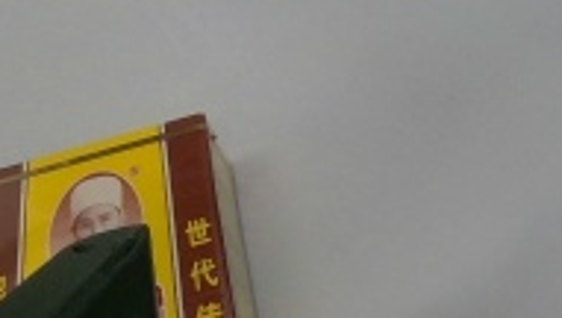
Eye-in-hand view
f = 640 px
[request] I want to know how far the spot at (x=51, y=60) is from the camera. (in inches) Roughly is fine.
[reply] 9 inches
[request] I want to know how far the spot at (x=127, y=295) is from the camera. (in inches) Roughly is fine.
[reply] 3 inches
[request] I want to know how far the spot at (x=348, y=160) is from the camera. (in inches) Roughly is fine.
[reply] 7 inches
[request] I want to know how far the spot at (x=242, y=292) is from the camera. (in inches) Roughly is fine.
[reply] 6 inches
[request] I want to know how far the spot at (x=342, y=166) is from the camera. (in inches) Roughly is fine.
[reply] 7 inches
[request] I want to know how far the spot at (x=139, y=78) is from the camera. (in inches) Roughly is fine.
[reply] 8 inches
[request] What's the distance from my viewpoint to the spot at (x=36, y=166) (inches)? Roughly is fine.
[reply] 7 inches
